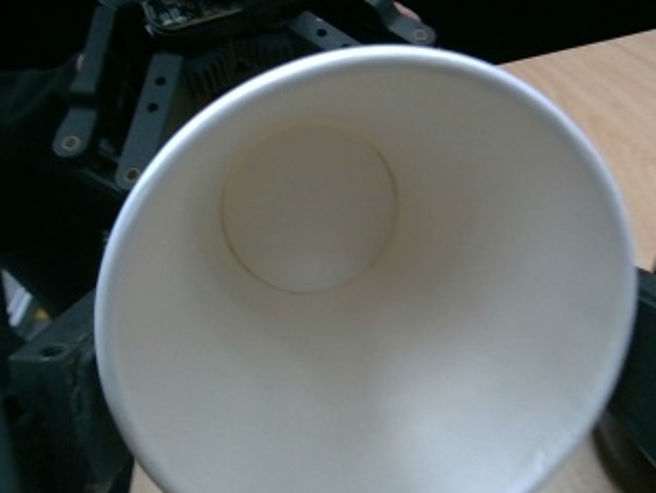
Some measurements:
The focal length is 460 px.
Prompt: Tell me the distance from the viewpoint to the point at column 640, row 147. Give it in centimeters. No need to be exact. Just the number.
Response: 34

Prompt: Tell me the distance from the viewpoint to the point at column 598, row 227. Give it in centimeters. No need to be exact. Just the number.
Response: 7

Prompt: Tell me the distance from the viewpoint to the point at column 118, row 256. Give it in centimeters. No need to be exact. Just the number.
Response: 5

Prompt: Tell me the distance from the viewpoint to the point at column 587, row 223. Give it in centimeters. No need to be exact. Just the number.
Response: 7

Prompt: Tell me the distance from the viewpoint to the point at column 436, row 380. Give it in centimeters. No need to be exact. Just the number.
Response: 9

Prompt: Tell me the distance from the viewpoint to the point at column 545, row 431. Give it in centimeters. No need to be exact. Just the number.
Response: 7

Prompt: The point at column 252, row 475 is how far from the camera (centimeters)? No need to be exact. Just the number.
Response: 7

